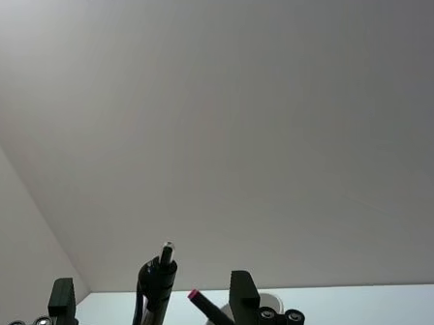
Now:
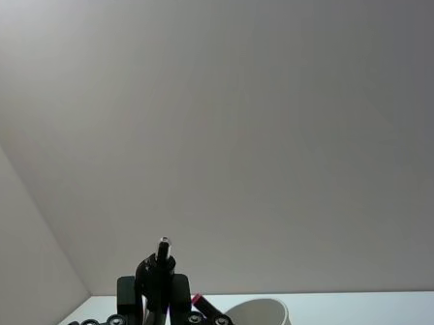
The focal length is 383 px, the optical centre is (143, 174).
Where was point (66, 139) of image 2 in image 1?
[64, 138]
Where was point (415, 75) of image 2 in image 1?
[407, 73]
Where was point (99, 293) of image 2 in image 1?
[98, 290]
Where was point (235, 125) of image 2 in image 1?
[232, 122]
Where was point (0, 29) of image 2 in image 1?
out of view
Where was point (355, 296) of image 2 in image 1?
[350, 290]
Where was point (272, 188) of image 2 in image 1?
[268, 184]
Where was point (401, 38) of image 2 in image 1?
[393, 36]
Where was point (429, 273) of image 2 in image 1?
[423, 267]
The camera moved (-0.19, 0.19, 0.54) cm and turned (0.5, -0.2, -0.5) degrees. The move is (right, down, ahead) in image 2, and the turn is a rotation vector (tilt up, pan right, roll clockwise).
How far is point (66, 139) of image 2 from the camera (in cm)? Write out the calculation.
Match in image 1: (64, 138)
Lens distortion: small
With the camera's turn undone = (64, 138) rotated by (-0.5, 0.2, 0.5) degrees = (66, 141)
Parallax in y = 141 - 139 = 2 px, too small to triangulate
Estimated depth: about 78.9 cm
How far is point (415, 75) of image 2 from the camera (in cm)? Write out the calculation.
Match in image 1: (407, 73)
Lens distortion: small
With the camera's turn undone = (407, 73) rotated by (-0.5, 0.2, 0.5) degrees = (409, 79)
Parallax in x = 409 - 415 = -6 px, too small to triangulate
Estimated depth: about 36.7 cm
